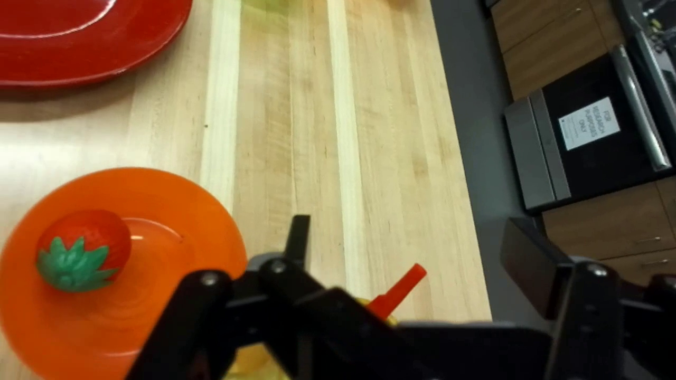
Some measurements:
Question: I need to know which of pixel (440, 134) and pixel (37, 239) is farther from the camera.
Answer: Pixel (440, 134)

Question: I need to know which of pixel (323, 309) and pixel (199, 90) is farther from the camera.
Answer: Pixel (199, 90)

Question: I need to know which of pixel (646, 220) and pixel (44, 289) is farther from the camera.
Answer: Pixel (646, 220)

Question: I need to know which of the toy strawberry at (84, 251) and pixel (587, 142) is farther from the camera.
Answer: Pixel (587, 142)

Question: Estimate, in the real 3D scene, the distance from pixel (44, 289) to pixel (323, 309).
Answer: 0.193 metres

